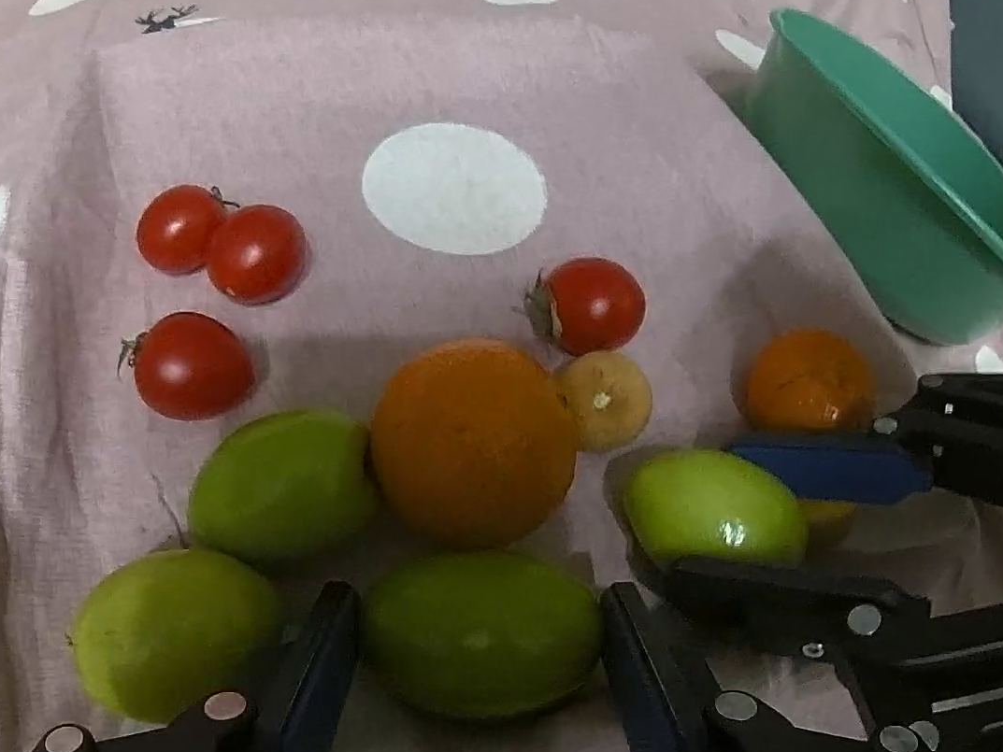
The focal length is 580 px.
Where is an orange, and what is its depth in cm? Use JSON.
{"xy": [475, 430], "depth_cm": 11.1}
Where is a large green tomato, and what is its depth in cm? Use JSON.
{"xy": [485, 632], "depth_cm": 10.0}
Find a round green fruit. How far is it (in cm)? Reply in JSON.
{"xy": [288, 489], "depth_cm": 10.9}
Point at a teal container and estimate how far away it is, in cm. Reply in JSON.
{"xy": [926, 215], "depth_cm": 15.1}
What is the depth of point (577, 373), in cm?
14.6
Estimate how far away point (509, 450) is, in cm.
11.2
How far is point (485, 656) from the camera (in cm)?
9.9
